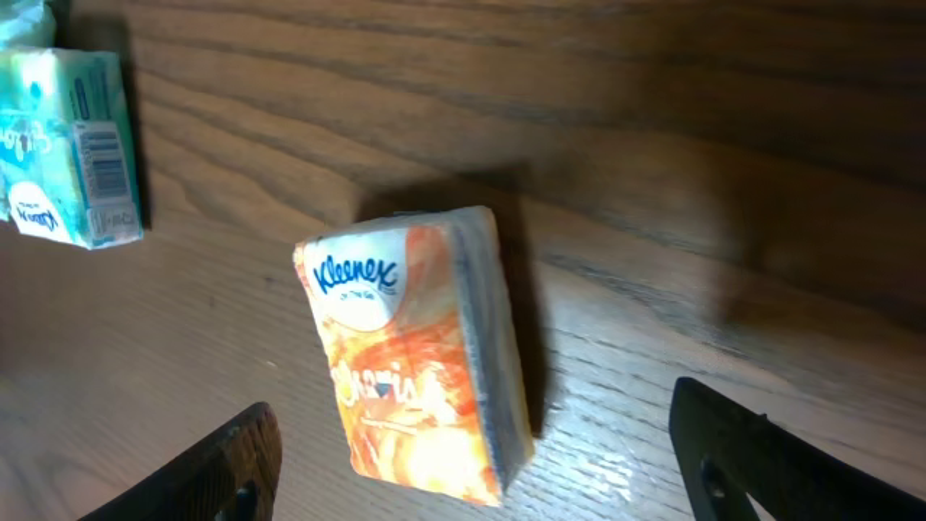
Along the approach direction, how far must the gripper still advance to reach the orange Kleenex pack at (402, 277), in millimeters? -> Still 27 millimeters.
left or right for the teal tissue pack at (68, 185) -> The teal tissue pack at (68, 185)? left.
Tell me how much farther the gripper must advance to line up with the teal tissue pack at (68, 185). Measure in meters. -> About 0.098 meters.
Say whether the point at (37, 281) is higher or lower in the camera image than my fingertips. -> In the camera image, the point at (37, 281) appears higher than the fingertips.
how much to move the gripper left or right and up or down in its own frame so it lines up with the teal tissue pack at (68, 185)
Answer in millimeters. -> It's 148 millimeters left and 23 millimeters up.
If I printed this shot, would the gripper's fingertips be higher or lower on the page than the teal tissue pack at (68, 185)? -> The gripper's fingertips are lower in the shot.
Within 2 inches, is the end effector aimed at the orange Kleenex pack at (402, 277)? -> yep
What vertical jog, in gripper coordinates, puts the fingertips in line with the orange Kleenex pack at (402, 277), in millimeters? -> The gripper should go 21 millimeters up.
